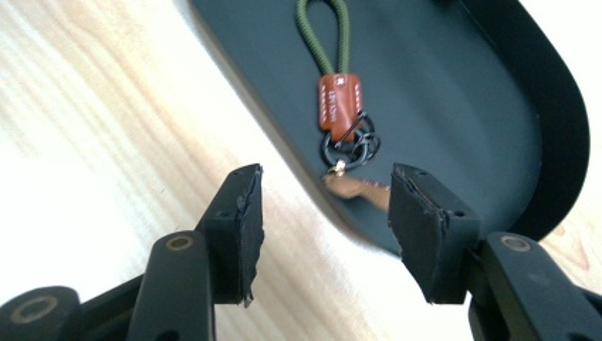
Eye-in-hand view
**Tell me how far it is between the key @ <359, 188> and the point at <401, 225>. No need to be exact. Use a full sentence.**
The segment joining the key @ <359, 188> and the point at <401, 225> has a length of 3 inches.

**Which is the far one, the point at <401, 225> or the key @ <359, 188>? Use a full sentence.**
Comparing the point at <401, 225> with the key @ <359, 188>, the object at greater depth is the key @ <359, 188>.

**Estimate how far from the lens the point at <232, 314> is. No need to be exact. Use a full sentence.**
The point at <232, 314> has a depth from the camera of 7 inches.

